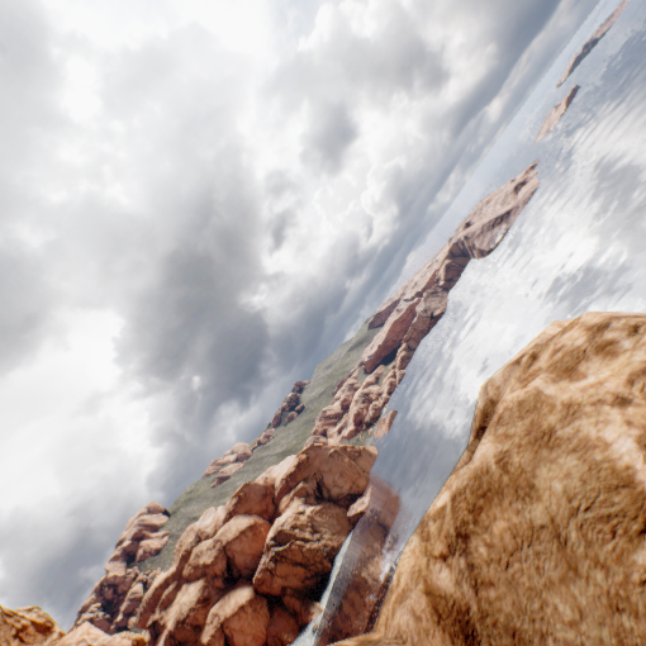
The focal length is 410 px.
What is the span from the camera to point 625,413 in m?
2.46

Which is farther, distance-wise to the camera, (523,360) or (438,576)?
(523,360)

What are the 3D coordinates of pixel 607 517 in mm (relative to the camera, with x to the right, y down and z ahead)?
(1540, 1058, 2219)

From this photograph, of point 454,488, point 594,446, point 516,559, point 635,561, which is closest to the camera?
point 635,561

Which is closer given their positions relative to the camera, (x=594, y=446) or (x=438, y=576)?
(x=594, y=446)

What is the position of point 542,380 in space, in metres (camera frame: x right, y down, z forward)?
(1.89, 0.50, 3.53)

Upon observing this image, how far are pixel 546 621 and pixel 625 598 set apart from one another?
34.1 inches

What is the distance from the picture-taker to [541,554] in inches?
109

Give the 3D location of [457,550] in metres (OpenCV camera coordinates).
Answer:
(1.18, 2.01, 3.58)

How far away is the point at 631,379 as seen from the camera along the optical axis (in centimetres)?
256

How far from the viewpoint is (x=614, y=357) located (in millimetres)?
2802

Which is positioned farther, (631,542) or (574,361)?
(574,361)

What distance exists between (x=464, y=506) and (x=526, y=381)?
1.29m

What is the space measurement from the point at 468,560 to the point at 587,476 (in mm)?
1464

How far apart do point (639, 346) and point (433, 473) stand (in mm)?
81580

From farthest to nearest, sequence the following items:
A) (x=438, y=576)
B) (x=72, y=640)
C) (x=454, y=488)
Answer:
(x=72, y=640), (x=454, y=488), (x=438, y=576)

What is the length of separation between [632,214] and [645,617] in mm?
85762

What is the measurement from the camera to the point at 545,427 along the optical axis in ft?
10.4

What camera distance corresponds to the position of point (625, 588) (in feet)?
6.41

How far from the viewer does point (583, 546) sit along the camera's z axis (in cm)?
232

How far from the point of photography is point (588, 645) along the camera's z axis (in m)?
2.17

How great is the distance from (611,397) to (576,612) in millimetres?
1274

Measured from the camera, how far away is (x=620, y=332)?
2921 mm
